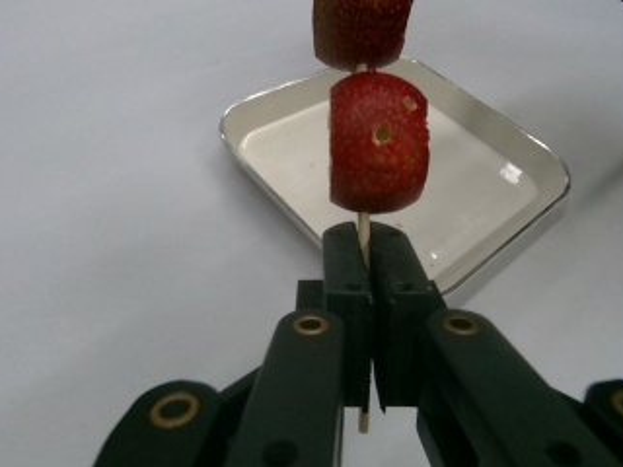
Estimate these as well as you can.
Check if the point at (499, 316) is closer to camera than the thin wooden skewer located at (365, 232).
No.
Which is farther away in this picture, the tray located at (479, 183) or the point at (359, 201)?
The tray located at (479, 183).
Which is farther out, the point at (263, 139) or the point at (178, 308)?
The point at (263, 139).
Tell me the distance from the camera to the point at (289, 30). Measure in cm.
Around 32.6 centimeters.
Where along the depth axis is the point at (419, 160), counting from the camera? Measure in cm.
Around 8.5 centimeters.
